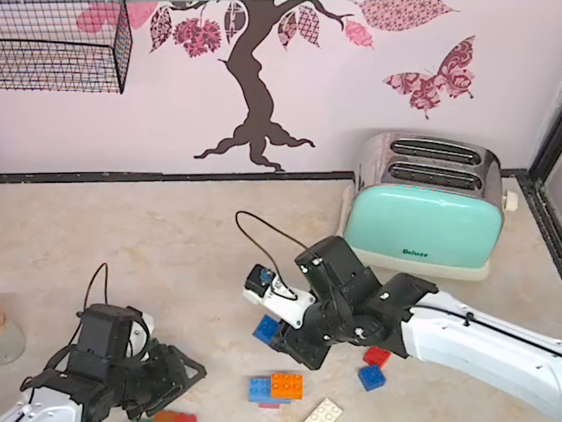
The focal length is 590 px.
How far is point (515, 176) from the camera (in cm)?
126.6
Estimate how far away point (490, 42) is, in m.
1.076
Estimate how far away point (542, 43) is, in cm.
108.4
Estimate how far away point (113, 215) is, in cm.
117.7
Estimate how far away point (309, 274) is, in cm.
69.4
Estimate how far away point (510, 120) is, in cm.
122.1
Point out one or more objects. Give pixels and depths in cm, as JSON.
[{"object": "cork stoppered glass bottle", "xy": [1, 338], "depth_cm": 91.7}]
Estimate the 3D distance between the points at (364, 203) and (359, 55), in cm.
29.1
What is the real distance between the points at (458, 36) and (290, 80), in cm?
31.0
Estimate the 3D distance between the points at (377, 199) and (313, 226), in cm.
18.8
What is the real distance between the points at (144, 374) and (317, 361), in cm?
22.7
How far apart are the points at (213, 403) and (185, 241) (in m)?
0.331
